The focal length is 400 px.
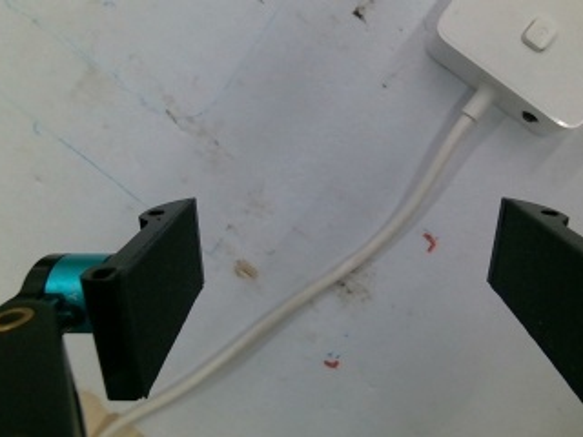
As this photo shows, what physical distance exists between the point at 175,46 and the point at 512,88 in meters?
0.189

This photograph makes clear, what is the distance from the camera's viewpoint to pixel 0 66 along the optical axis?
10.41 inches

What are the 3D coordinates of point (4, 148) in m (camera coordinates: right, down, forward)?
(-0.190, -0.047, 0.271)

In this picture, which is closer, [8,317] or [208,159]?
[8,317]

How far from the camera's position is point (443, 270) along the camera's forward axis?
22.7cm

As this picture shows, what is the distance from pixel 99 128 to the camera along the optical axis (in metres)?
0.257

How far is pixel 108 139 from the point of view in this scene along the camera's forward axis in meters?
0.256

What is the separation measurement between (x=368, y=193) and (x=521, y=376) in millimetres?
141

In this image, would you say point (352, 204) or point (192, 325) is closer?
point (352, 204)

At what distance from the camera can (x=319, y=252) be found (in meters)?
0.239

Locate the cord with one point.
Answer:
(398, 223)

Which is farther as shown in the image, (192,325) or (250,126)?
(192,325)

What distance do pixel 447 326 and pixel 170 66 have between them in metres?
0.229

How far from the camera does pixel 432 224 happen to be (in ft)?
0.739

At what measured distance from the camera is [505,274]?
0.108 metres

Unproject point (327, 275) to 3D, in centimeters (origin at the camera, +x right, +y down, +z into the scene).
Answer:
(2.2, 3.4, 23.7)

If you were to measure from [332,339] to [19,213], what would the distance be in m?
0.225

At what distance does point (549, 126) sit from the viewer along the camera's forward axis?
0.189m
